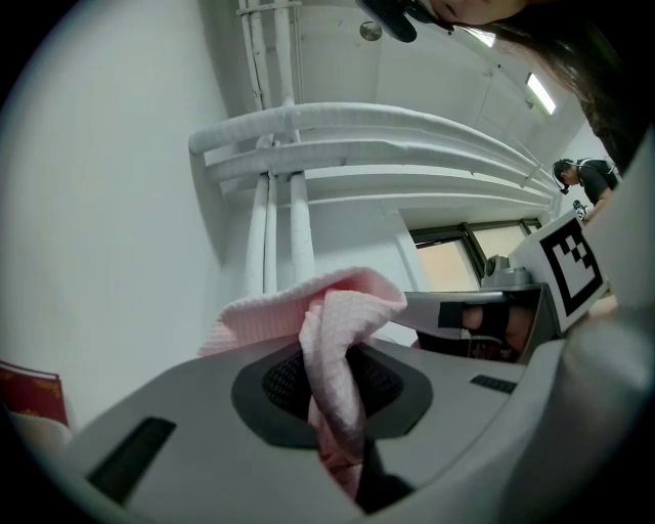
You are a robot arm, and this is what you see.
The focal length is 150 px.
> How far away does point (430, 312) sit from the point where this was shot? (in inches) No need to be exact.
I'd estimate 4 inches.
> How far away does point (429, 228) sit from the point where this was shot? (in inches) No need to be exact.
I'd estimate 51 inches.
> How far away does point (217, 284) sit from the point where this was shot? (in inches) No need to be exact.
I'd estimate 28 inches.
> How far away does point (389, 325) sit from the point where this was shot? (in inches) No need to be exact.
I'd estimate 27 inches.
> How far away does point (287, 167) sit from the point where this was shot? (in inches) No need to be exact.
I'd estimate 29 inches.
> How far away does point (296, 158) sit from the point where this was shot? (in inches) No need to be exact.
I'd estimate 28 inches.
